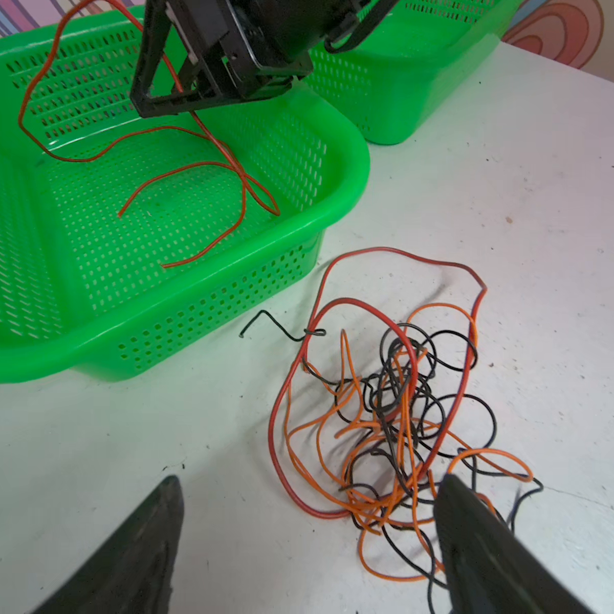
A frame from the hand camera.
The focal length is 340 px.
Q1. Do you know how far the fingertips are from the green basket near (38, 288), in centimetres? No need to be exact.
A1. 26 centimetres

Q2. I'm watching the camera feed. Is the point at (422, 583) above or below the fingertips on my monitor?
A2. below

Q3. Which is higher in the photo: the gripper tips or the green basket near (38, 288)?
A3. the green basket near (38, 288)

